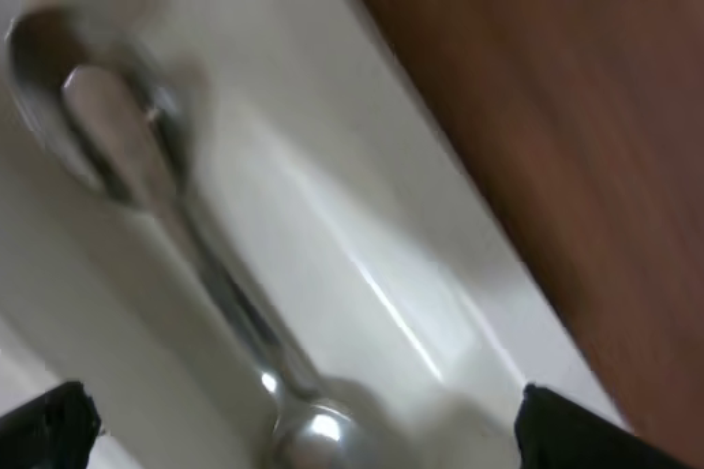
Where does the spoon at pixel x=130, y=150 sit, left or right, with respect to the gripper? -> Left, judging by the image.
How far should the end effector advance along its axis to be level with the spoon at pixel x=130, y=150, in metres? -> Looks like 0.08 m.
